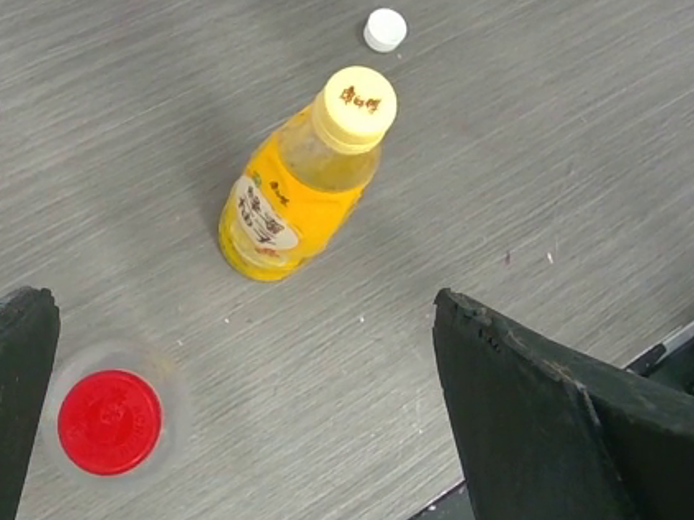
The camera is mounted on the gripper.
Query: From the camera's perspective, should a hand pushing the red cap at (109, 422) sideways away from the gripper start on its right or left side?
Result: right
Query: If the red cap at (109, 422) and the yellow-orange bottle at (291, 199) traded places in a tray, with the yellow-orange bottle at (291, 199) moving to where the red cap at (109, 422) is, which way in the image would the yellow-orange bottle at (291, 199) move, right or left?
Result: left
Query: Pulled directly away from the camera, would the yellow-orange bottle at (291, 199) lead the way ahead of the loose white cap at (385, 32)?
Result: no
Query: If a function returns true when its first argument is farther from the camera, does `check(the yellow-orange bottle at (291, 199), the loose white cap at (385, 32))` return true?
Result: no
